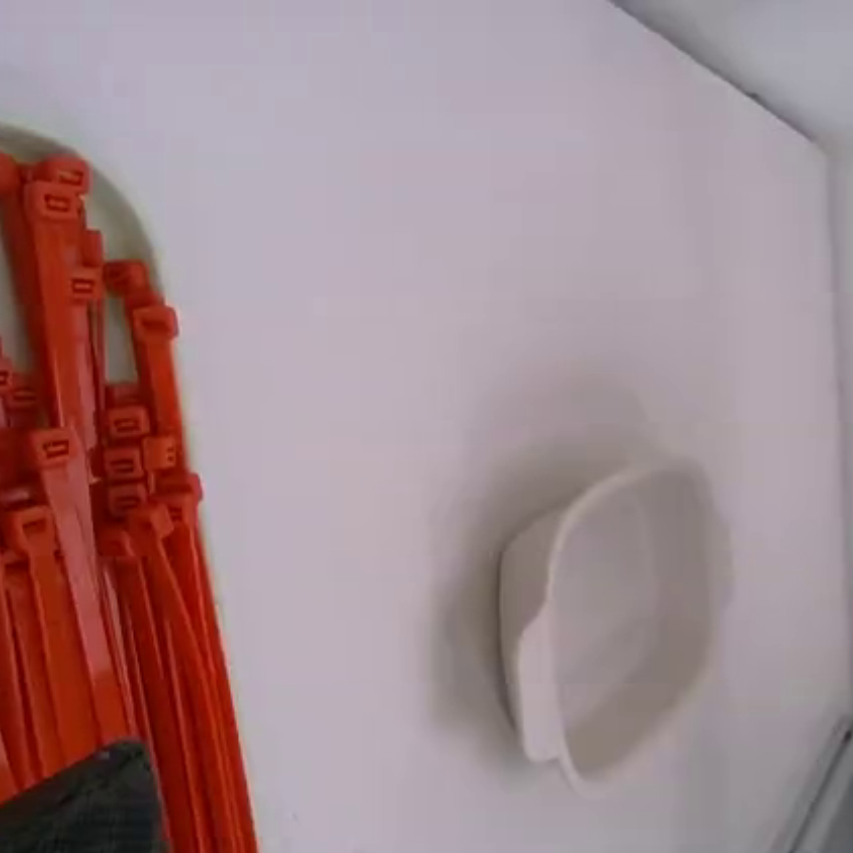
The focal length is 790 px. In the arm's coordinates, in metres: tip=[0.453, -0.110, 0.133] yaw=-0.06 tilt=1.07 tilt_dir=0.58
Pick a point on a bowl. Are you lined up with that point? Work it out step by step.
Bowl: pixel (607, 617)
Going straight down, the gripper lands at: (14, 683)
Error right in the image: about 0.311 m
Error up in the image: about -0.003 m
Image right, in the arm's axes = (cos(yaw), sin(yaw)) = (cos(-0.06), sin(-0.06)) = (0.998, -0.060)
Image up, in the arm's axes = (-sin(yaw), cos(yaw)) = (0.060, 0.998)
Move = error right * image right + error up * image up = 0.311 * (0.998, -0.060) + (-0.003) * (0.060, 0.998) = (0.310, -0.022) m
Goal = tip + move = (0.453, -0.110) + (0.310, -0.022) = (0.763, -0.132) m
Length of the move = sqrt(0.310^2 + (-0.022)^2) = 0.311 m
Lined up (within 0.02 m)? 0.311 >= 0.02, so no
